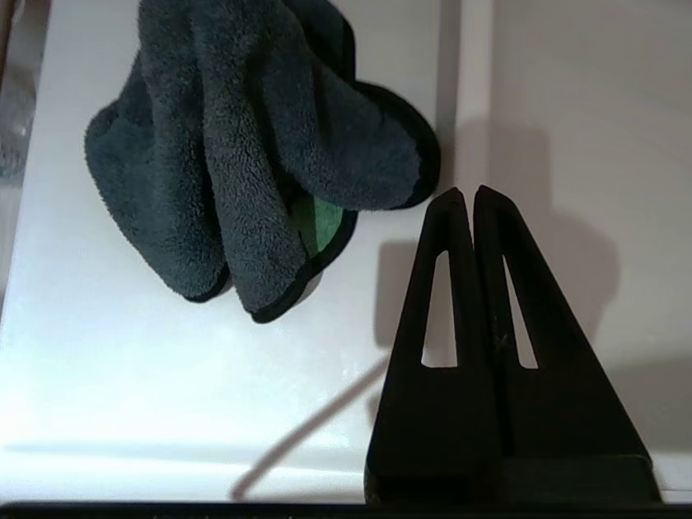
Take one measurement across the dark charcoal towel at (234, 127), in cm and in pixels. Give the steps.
Physical span: about 13.7 cm
Edges: (139, 8), (337, 254)
Apparent span = sqrt((337 - 139)^2 + (254 - 8)^2) = 316 px
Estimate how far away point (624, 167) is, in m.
0.335
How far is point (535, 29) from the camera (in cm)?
33.3
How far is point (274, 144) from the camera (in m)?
0.223
